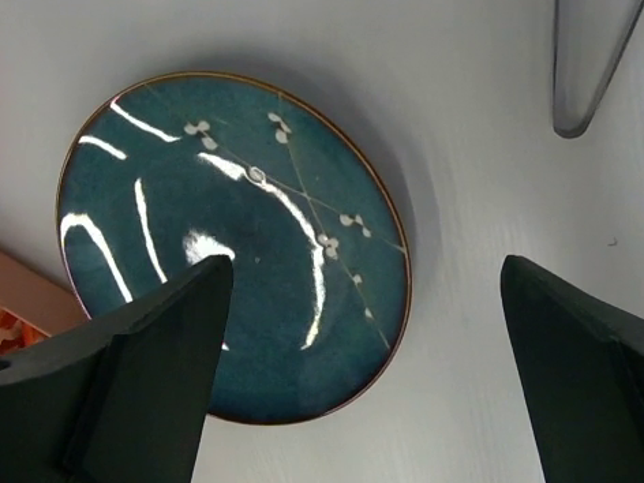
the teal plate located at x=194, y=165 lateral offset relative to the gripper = left by 98 mm
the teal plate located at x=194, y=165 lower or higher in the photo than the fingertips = higher
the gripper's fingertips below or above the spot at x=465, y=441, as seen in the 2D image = above
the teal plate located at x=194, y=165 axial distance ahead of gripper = 128 mm
